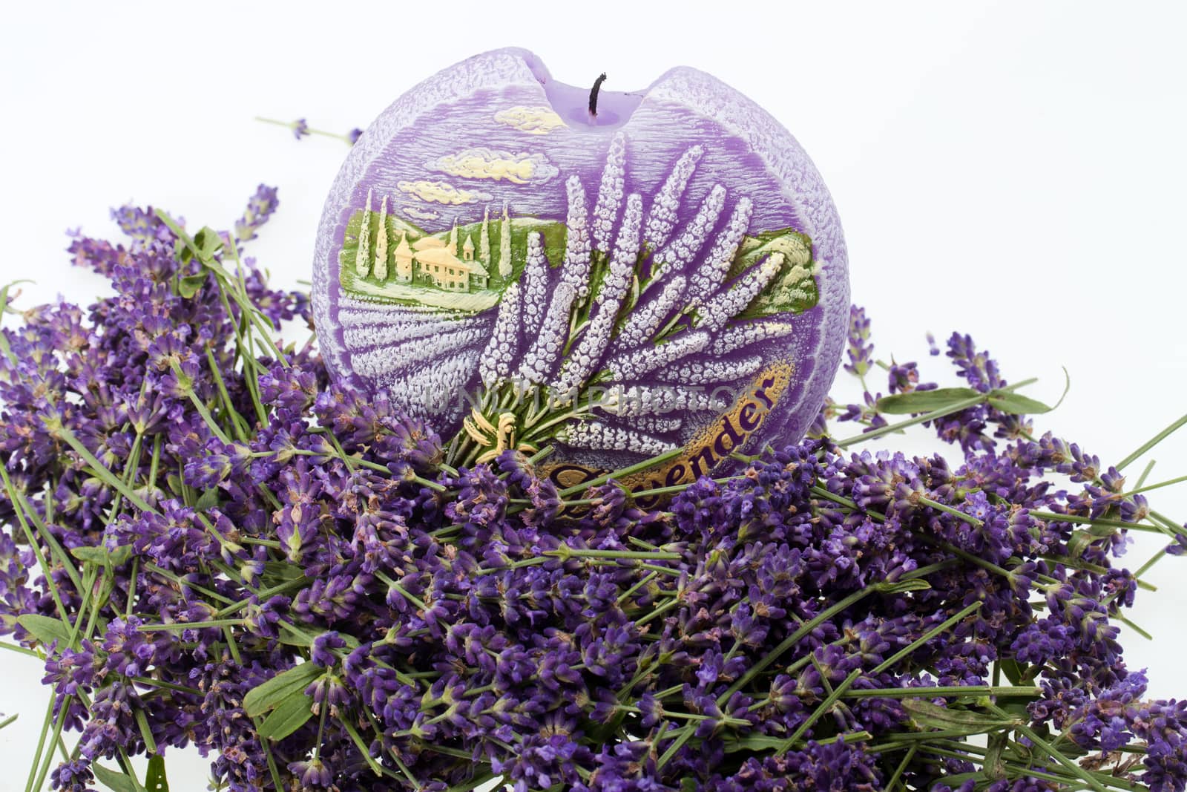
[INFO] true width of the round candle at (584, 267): 12.0 centimetres
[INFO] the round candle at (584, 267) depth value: 40.0 centimetres
